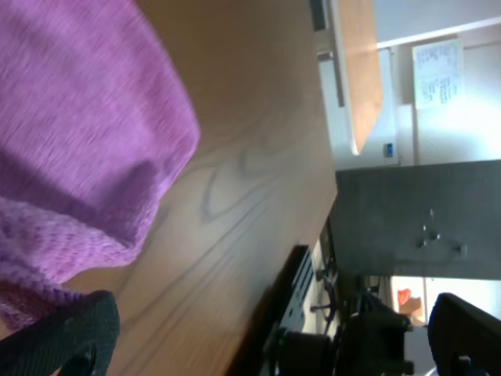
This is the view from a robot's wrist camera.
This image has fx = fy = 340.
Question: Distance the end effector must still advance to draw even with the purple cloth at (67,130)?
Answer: 0.119 meters

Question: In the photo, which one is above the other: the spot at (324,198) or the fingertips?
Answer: the spot at (324,198)

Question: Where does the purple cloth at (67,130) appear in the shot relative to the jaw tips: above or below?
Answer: above

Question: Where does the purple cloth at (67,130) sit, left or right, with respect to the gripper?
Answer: left

